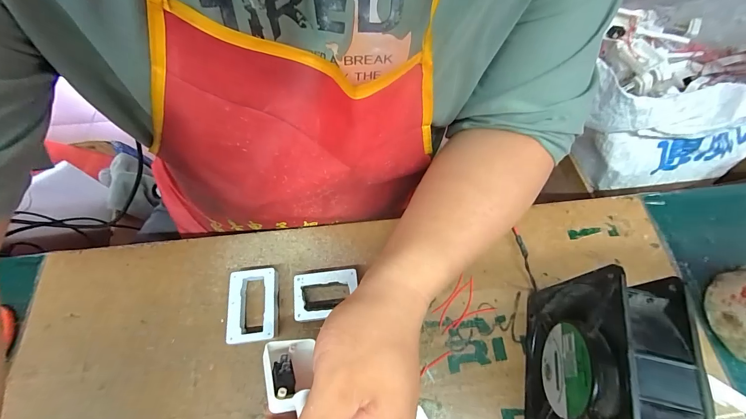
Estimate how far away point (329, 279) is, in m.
0.28
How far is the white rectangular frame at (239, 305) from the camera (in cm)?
28.4
